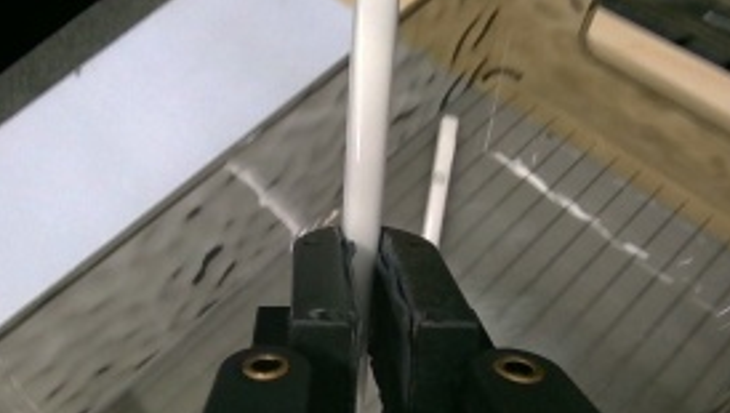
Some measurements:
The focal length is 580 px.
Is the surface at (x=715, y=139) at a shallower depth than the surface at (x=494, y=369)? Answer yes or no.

no

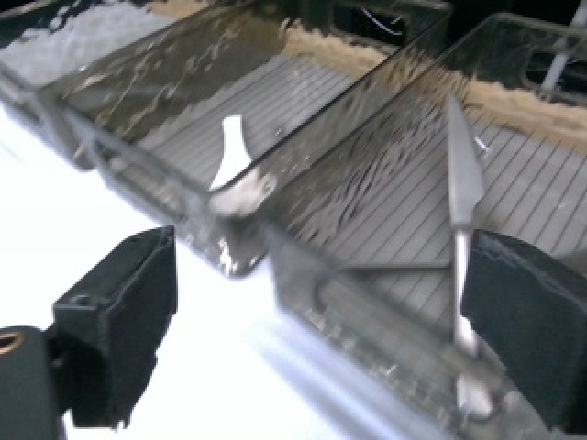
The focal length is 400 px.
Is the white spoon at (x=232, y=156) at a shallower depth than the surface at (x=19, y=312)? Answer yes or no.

no

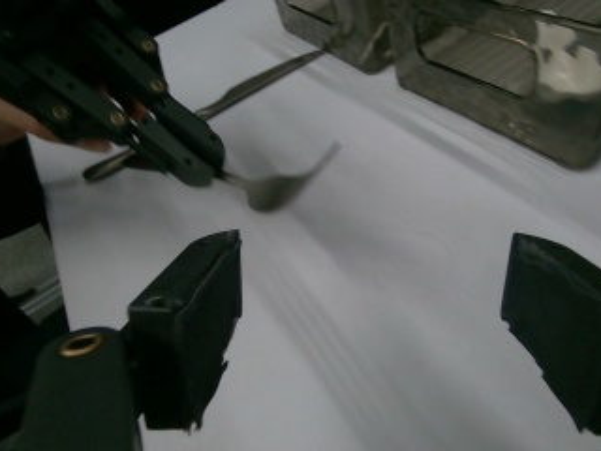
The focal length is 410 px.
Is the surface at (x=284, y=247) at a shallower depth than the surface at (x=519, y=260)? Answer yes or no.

no

